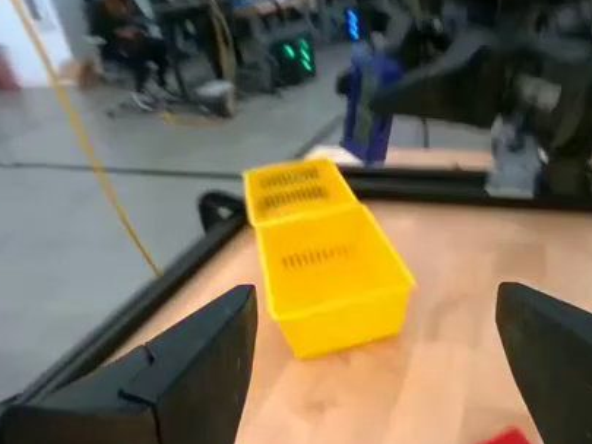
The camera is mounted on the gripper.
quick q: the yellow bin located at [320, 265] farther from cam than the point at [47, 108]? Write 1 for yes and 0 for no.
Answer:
0
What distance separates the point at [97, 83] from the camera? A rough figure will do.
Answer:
Somewhere near 603 cm.
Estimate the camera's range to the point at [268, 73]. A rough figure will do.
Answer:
479 cm, roughly.
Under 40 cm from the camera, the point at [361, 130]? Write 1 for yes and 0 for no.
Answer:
1
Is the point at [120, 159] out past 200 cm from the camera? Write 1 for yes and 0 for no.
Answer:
1
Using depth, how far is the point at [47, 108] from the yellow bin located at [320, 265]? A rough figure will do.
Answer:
About 597 cm.
